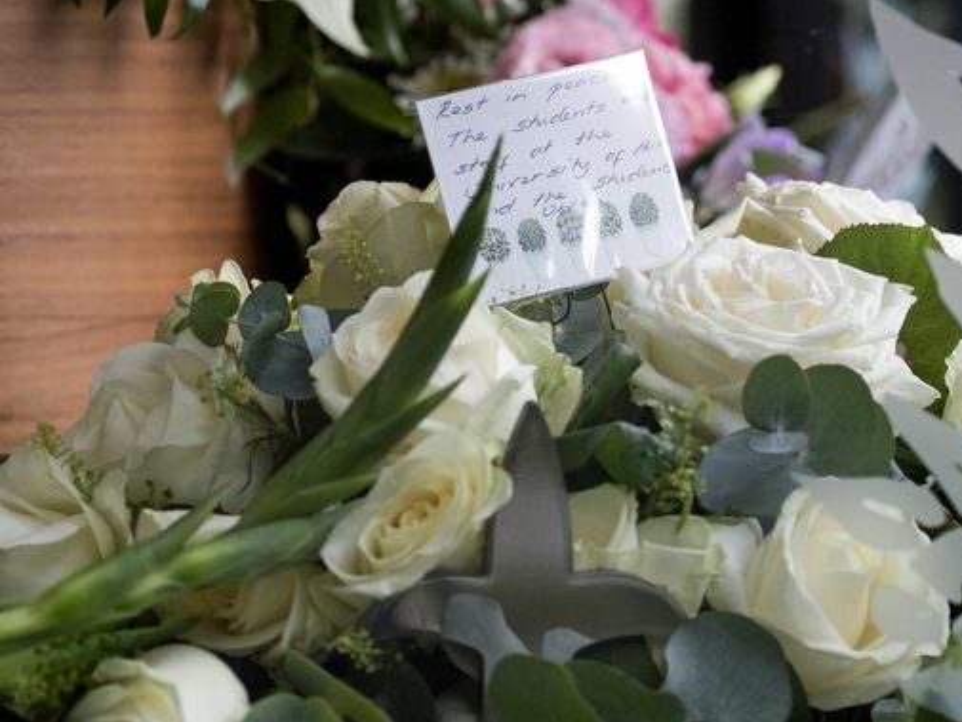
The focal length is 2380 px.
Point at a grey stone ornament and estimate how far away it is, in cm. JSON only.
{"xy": [532, 564], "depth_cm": 72.7}
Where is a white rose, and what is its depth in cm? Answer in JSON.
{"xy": [759, 322], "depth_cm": 79.0}
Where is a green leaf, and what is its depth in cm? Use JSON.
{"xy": [387, 381], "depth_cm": 71.3}
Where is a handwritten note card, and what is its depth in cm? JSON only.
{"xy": [561, 176], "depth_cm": 84.8}
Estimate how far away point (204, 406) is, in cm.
79.8
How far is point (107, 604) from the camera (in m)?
0.688
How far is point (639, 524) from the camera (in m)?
0.766
